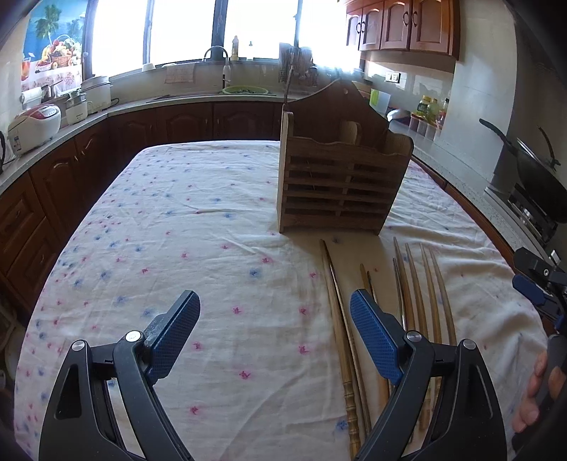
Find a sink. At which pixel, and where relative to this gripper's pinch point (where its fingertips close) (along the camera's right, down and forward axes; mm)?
(245, 90), offset (-182, -969, 1084)

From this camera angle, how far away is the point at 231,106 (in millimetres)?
1081

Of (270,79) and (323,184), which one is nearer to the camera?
(323,184)

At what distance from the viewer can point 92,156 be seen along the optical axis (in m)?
0.874

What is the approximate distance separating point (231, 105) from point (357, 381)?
50.90 inches

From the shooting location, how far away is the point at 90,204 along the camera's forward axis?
0.912 meters

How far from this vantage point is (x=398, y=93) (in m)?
1.165

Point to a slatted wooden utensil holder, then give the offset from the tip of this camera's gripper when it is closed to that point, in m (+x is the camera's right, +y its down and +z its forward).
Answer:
(340, 181), offset (0.073, -0.091, 0.094)

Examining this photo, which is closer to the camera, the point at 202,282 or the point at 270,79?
the point at 202,282

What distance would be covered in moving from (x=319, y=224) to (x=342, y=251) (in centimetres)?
4.4

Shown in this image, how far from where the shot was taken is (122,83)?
119.5 centimetres

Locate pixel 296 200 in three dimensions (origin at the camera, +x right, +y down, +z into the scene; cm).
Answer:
(2.6, -3.5, 24.0)

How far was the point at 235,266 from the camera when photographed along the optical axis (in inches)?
8.55

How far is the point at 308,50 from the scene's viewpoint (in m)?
1.188

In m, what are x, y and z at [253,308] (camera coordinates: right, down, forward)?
(-0.017, 0.066, 0.183)

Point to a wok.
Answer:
[532,170]

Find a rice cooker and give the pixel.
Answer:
(34,124)

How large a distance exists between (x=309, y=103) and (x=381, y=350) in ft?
0.814

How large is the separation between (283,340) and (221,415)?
3.14 inches

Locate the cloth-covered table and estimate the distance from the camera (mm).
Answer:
(198, 220), 267 mm

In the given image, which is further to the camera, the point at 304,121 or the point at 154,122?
the point at 154,122

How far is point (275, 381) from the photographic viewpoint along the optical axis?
0.135 m
